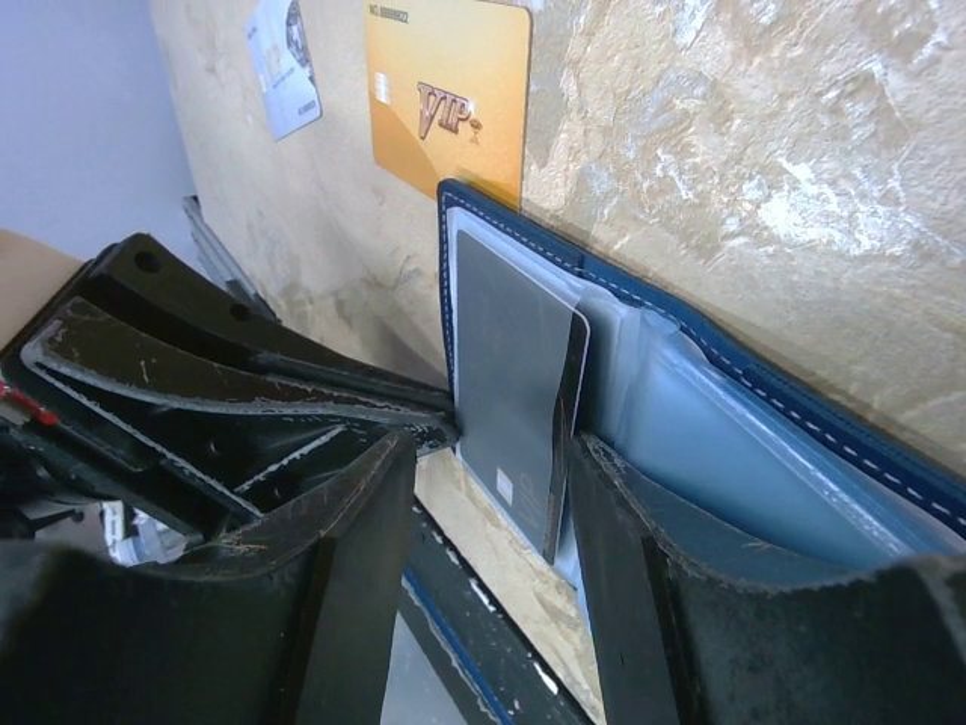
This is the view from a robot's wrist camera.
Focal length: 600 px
<question>Taking the card holder seen at [719, 426] as the reference point, is the dark grey plastic card seen at [521, 339] to the right or to the left in the picture?
A) right B) left</question>
<answer>B</answer>
<question>Is the card holder seen at [719, 426] supposed to come closer to the camera or go farther from the camera to get to the yellow-gold VIP card seen at [447, 59]?
A) farther B) closer</question>
<answer>A</answer>
<question>Seen in the photo, is the yellow-gold VIP card seen at [447, 59] positioned left or right of the card holder seen at [719, 426]?
A) right B) left</question>
<answer>B</answer>
<question>Which direction on screen, down or up, brings the dark grey plastic card seen at [521, 339] to the yellow-gold VIP card seen at [447, 59]?
A) up B) down</question>
<answer>A</answer>
